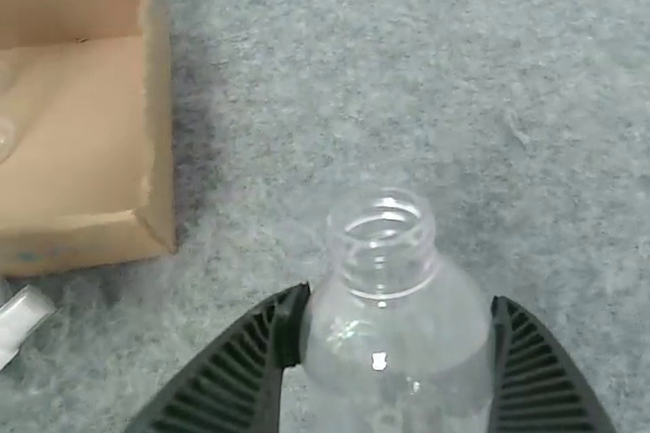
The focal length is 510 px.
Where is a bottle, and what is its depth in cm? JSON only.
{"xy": [396, 341], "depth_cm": 10.9}
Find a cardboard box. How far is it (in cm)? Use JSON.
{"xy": [86, 180], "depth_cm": 29.0}
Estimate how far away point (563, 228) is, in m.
0.289
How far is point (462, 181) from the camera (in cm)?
30.1
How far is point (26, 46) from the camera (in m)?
0.316
